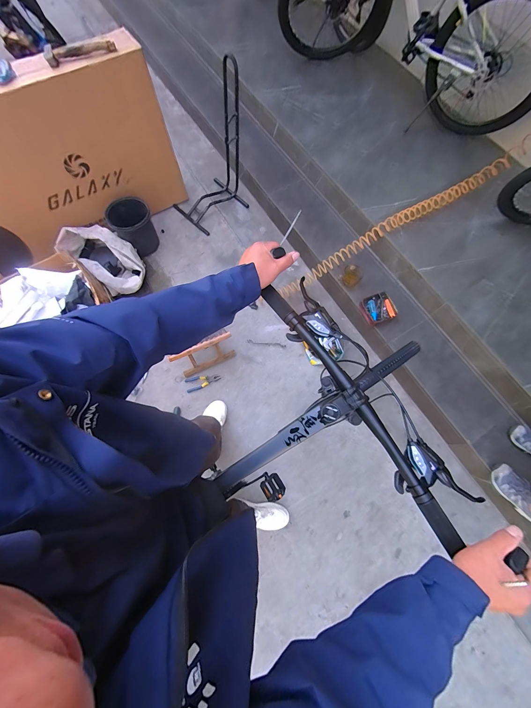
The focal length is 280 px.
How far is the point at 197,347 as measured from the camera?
1.274m

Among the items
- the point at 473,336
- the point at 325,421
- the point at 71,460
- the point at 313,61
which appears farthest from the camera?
the point at 313,61

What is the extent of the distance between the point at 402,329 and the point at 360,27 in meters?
1.942

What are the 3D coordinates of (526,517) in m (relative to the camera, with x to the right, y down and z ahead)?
(1.079, 0.674, 1.150)

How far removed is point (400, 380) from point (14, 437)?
1.552 m

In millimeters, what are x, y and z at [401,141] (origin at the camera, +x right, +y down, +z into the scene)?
(834, -1302, 1706)

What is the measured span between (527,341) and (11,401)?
70.01 inches

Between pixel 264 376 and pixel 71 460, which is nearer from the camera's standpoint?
pixel 71 460

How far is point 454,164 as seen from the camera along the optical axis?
1.683 m

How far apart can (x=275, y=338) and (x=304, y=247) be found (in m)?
0.569

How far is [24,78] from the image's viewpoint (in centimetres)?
114.3

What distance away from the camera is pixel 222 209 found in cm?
183.3

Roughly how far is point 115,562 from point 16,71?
184.5 cm

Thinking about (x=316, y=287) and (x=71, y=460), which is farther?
(x=316, y=287)

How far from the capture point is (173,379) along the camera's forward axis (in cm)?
150.7

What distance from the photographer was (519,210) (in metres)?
1.447

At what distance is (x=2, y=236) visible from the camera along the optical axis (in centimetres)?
147.5

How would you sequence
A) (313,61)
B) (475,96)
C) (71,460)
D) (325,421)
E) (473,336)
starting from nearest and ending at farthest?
(71,460), (325,421), (473,336), (475,96), (313,61)

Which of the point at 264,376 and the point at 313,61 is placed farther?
the point at 313,61

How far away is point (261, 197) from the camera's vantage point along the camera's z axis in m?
1.808

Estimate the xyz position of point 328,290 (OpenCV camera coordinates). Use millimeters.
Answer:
(357, -360, 1566)

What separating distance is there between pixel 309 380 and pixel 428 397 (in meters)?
0.599

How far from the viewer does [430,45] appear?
1.457 meters
